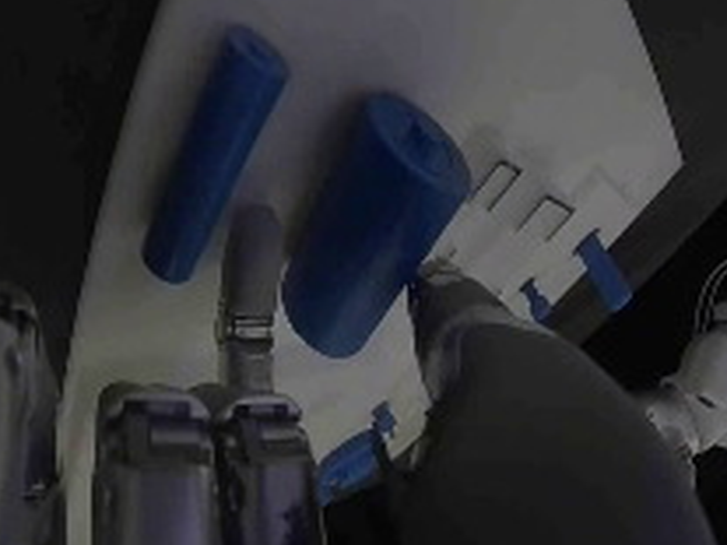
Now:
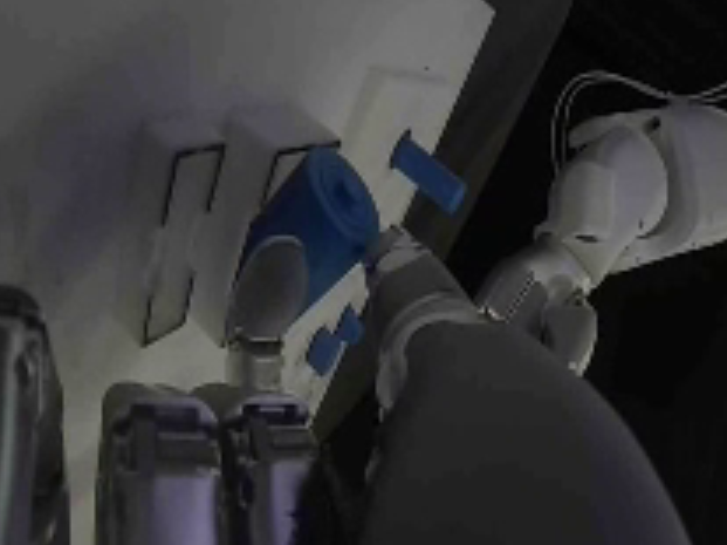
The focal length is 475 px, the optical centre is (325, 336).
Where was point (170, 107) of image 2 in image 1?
[492, 121]
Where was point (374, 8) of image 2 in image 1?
[615, 122]
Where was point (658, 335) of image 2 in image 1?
out of view
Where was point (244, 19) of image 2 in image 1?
[552, 88]
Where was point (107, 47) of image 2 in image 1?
[486, 59]
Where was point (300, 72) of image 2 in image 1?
[560, 143]
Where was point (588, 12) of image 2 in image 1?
out of view
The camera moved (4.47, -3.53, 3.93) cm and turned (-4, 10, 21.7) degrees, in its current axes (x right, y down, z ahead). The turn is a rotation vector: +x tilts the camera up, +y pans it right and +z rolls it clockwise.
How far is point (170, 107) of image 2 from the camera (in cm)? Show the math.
Same point in image 1: (492, 121)
Lens distortion: too large to triangulate
Depth by eye ≈ 11.7 cm
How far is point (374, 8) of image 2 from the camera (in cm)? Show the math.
Same point in image 1: (615, 122)
Lens distortion: too large to triangulate
Depth by eye ≈ 17.2 cm
